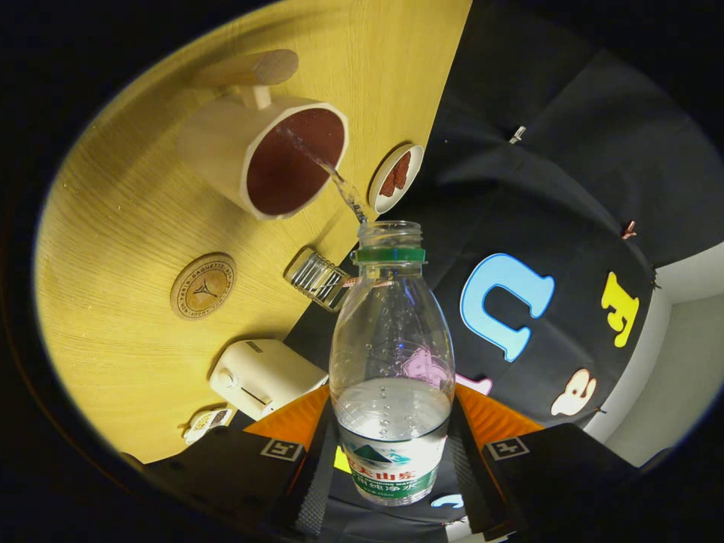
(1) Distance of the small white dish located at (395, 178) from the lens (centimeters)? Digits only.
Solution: 54.3
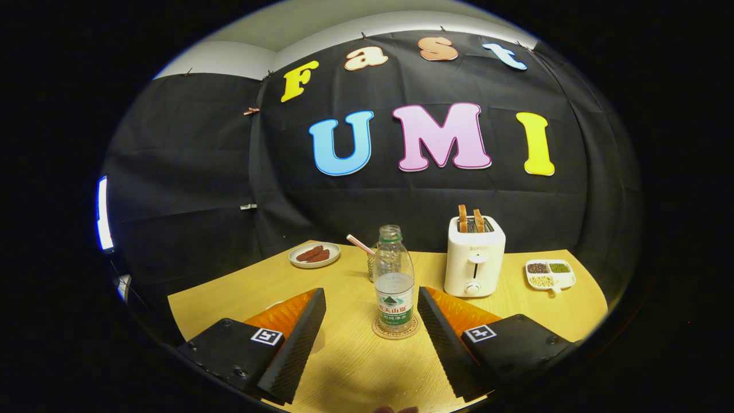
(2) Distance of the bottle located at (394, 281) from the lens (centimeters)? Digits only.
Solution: 22.3
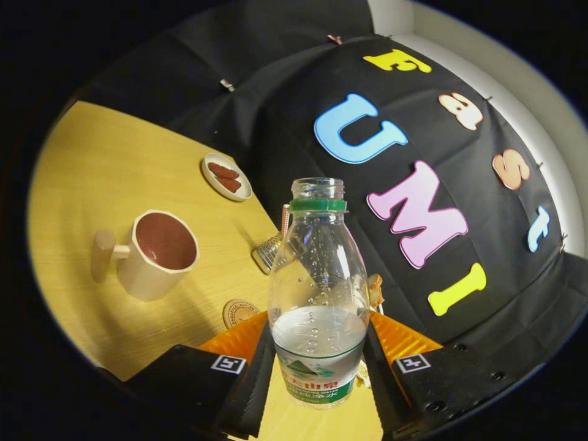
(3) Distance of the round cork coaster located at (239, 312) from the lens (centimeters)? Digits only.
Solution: 26.6
